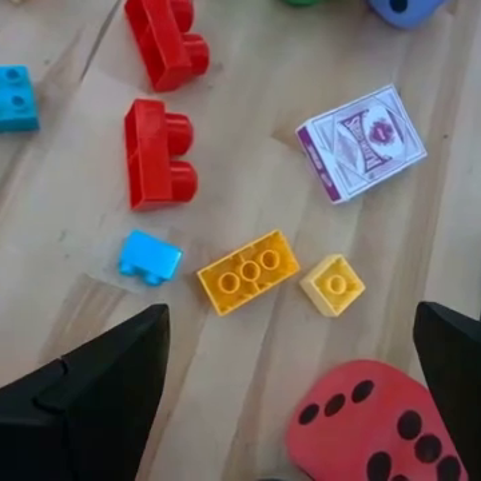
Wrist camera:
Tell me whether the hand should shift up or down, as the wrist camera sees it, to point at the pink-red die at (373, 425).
down
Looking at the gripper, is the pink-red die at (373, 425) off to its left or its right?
right
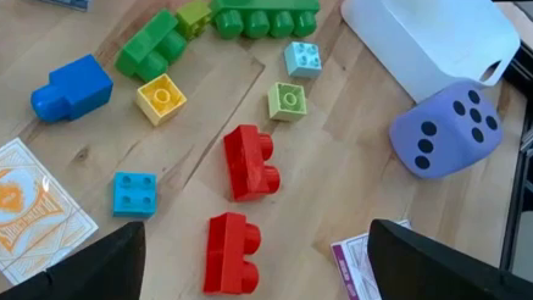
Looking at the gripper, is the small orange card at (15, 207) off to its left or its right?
left
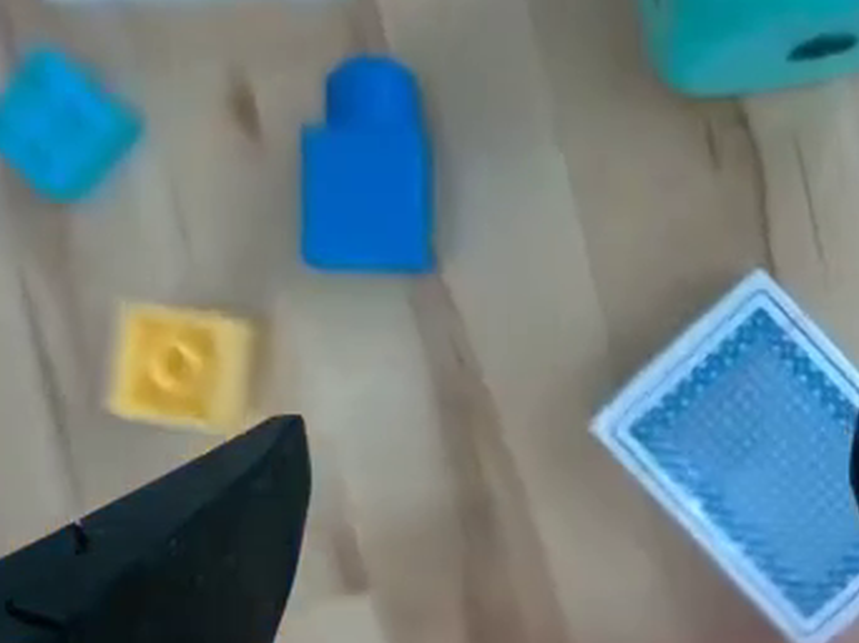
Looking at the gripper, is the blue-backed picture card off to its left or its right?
right
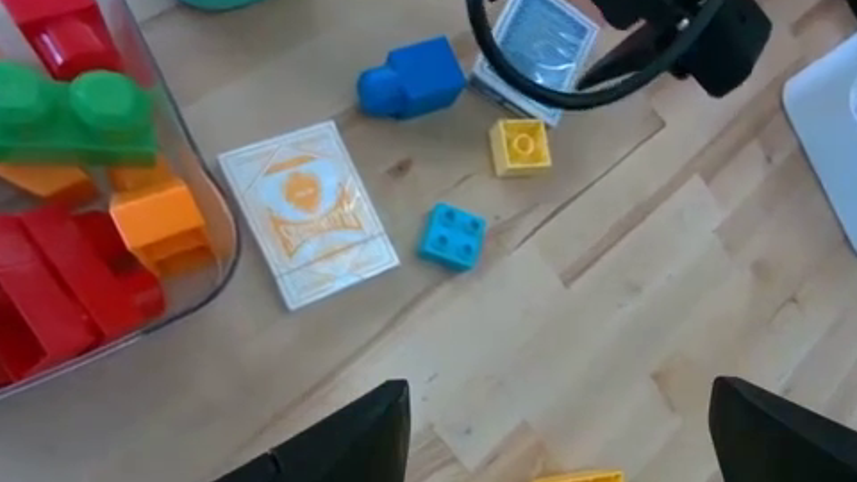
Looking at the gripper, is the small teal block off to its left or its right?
left
